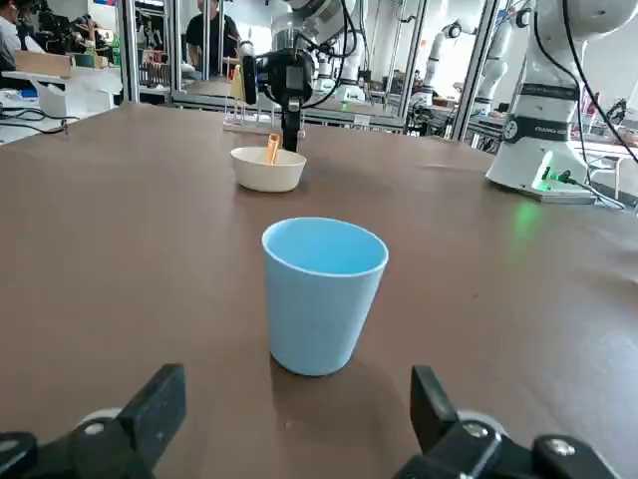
In camera coordinates, the cup at (321, 295) has a depth of 0.207 m.
In this photo, of the spot at pixel (155, 428) and the spot at pixel (570, 378), the one closer to the camera is the spot at pixel (155, 428).
The straight-line distance between the spot at pixel (453, 416) and the cup at (321, 295) is 0.109 m.
Of the spot at pixel (34, 202) and the spot at pixel (381, 332), the lower depth value goes to the spot at pixel (381, 332).
The estimated depth of the spot at pixel (389, 460) from the camera is 0.201 m.
